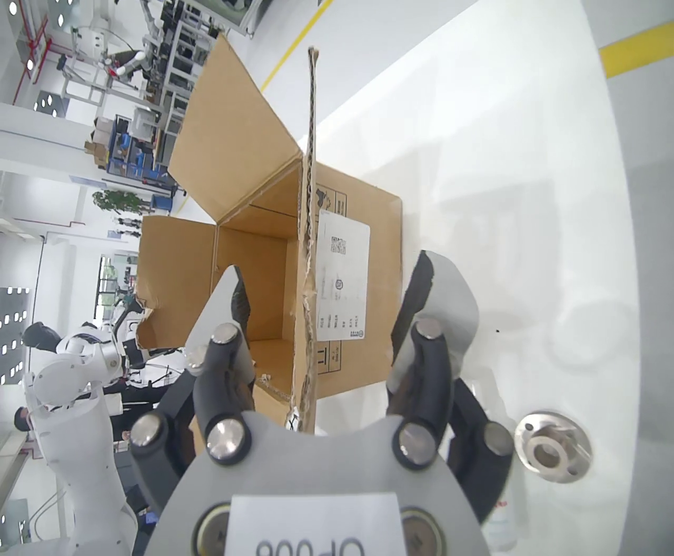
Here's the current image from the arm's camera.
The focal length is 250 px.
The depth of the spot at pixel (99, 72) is 412.6 centimetres.
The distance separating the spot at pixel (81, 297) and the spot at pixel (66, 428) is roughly 747.8 centimetres.
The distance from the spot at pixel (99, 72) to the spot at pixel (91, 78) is 18.9 centimetres.
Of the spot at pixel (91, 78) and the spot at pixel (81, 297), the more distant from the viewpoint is the spot at pixel (81, 297).
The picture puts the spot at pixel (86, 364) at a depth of 42.3 centimetres.
